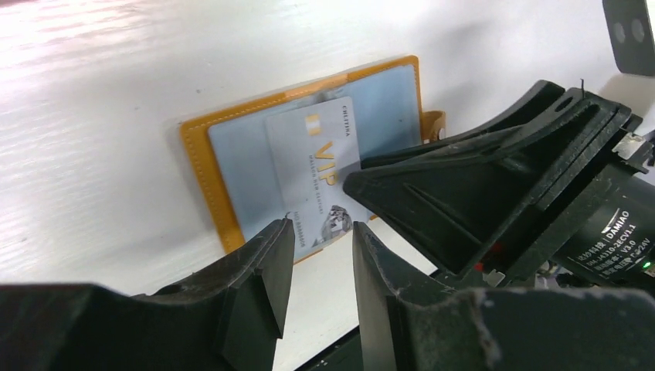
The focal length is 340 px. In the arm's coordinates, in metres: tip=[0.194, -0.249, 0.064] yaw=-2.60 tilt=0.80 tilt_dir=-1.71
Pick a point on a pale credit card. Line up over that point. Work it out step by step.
Pale credit card: pixel (310, 131)
Spot straight below the gripper: (275, 195)
Error right in the picture ≈ 0.023 m
Error up in the picture ≈ 0.035 m
Picture right, in the arm's axes = (cos(yaw), sin(yaw)) = (cos(-2.60), sin(-2.60)) = (-0.857, -0.516)
Picture up, in the arm's axes = (-sin(yaw), cos(yaw)) = (0.516, -0.857)
Move = error right × picture right + error up × picture up = 0.023 × (-0.857, -0.516) + 0.035 × (0.516, -0.857) = (-0.002, -0.042) m
New position = tip + move = (0.194, -0.249) + (-0.002, -0.042) = (0.192, -0.291) m
Length of the move = √((-0.002)² + (-0.042)²) = 0.042 m
Lined up before moving (within 0.02 m)? 0.042 ≥ 0.02, so no
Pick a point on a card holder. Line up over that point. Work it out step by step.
Card holder: pixel (224, 135)
Spot straight below the gripper: (275, 195)
Error right in the picture ≈ -0.025 m
Error up in the picture ≈ 0.036 m
Picture right, in the arm's axes = (cos(yaw), sin(yaw)) = (cos(-2.60), sin(-2.60)) = (-0.857, -0.516)
Picture up, in the arm's axes = (-sin(yaw), cos(yaw)) = (0.516, -0.857)
Move = error right × picture right + error up × picture up = -0.025 × (-0.857, -0.516) + 0.036 × (0.516, -0.857) = (0.040, -0.018) m
New position = tip + move = (0.194, -0.249) + (0.040, -0.018) = (0.234, -0.267) m
Length of the move = √(0.040² + (-0.018)²) = 0.044 m
Lined up before moving (within 0.02 m)? 0.044 ≥ 0.02, so no
